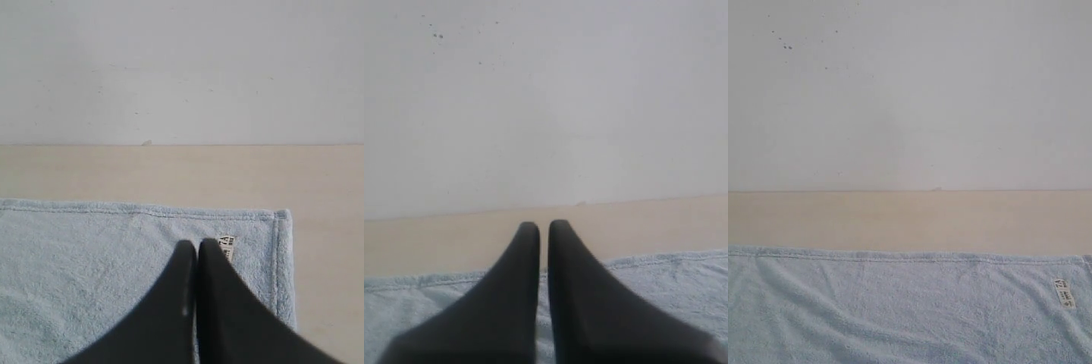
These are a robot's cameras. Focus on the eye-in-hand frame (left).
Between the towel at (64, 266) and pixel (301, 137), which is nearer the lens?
The towel at (64, 266).
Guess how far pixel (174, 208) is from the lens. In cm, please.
51.1 cm.
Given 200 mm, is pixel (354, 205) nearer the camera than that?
No.
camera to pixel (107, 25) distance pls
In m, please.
0.605 m.
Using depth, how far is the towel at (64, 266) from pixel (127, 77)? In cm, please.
35.0 cm.
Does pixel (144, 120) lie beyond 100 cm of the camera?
No.
